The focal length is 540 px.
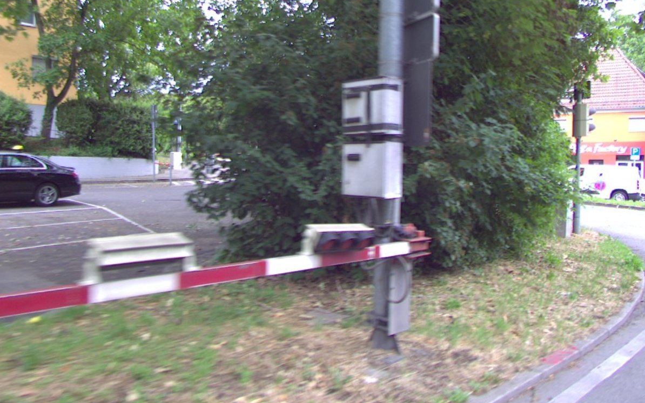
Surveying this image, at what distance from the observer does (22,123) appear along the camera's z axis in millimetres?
21612

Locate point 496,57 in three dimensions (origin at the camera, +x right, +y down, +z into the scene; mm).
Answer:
(2792, -2248, 8851)

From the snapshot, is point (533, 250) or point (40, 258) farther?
point (533, 250)

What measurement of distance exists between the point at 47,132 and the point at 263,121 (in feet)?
70.8

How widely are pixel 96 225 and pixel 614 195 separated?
2381 cm

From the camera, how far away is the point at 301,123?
20.5 feet

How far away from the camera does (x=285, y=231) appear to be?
21.2 ft

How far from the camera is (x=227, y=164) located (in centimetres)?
600

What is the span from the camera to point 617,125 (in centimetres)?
4176

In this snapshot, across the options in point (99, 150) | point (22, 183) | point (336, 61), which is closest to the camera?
point (336, 61)

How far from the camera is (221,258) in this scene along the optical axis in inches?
262

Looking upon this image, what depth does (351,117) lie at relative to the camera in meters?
4.05

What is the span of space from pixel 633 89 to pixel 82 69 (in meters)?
38.9

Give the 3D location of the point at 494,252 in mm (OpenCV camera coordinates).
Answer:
(2364, 675, 7714)

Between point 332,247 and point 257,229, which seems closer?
point 332,247

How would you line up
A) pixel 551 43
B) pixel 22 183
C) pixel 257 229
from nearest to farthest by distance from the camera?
pixel 257 229
pixel 551 43
pixel 22 183

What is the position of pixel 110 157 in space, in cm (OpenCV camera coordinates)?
(-1030, -203, 2520)

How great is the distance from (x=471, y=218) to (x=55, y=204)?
12.0m

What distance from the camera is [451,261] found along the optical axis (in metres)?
6.97

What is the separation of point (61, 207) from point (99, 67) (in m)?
15.1

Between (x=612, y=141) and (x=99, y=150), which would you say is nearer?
(x=99, y=150)

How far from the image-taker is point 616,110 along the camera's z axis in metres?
41.7

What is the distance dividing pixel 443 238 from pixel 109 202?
12.4 metres
